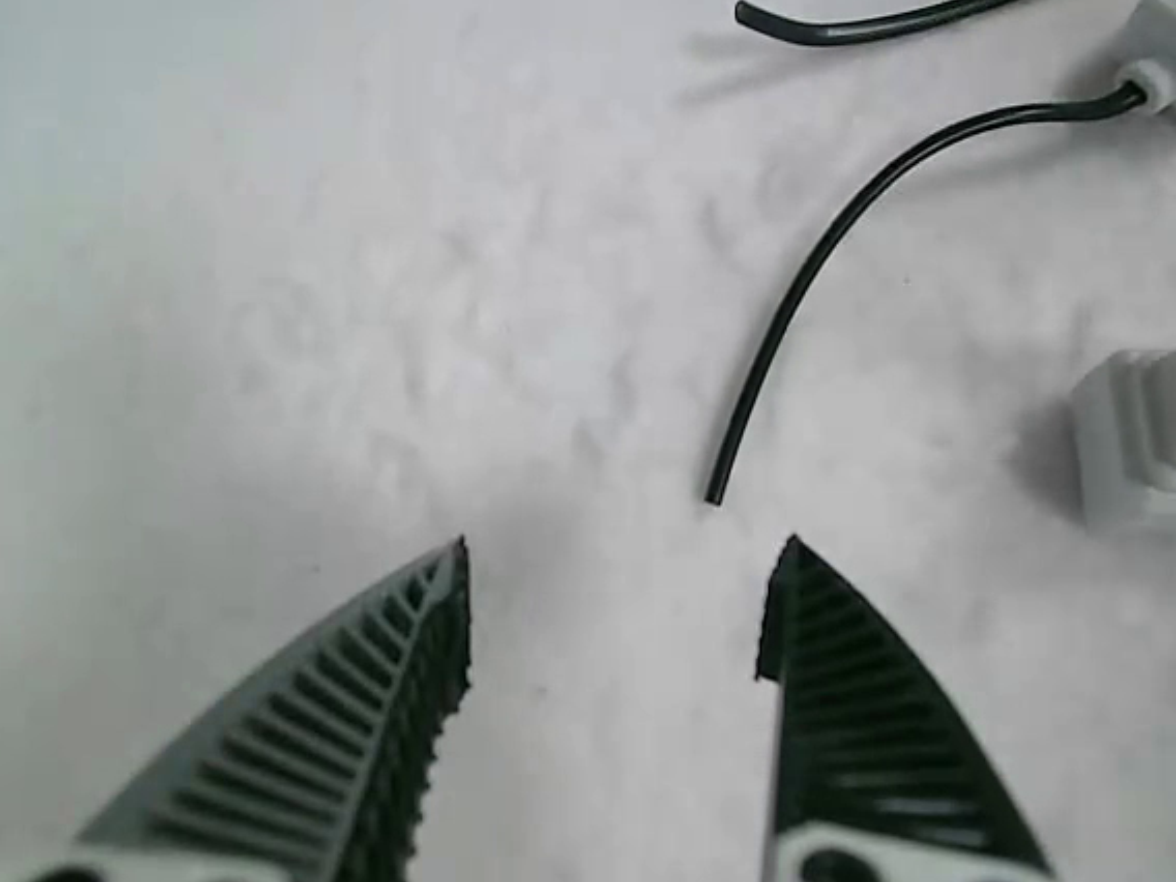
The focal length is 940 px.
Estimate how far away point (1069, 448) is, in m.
0.159
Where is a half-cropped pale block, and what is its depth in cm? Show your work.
Position in the image: (1133, 439)
Endpoints: (1127, 350), (1127, 528)
Span in the image = 528 - 350 = 178 px
True span ≈ 2.8 cm
Distance from the camera = focal length · true span / span in the image = 940 · 2.8 / 178 = 14.8 cm
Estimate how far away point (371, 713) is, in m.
0.093
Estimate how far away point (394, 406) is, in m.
0.180
